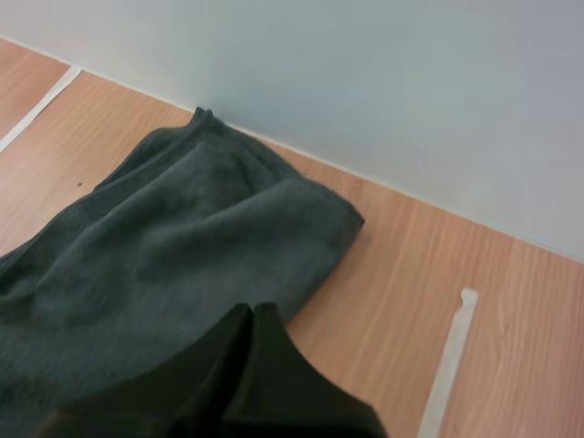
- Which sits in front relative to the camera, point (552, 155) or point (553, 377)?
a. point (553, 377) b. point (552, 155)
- b
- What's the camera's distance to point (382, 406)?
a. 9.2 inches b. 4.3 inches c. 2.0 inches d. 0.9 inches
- a
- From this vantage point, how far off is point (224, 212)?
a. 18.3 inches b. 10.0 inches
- b
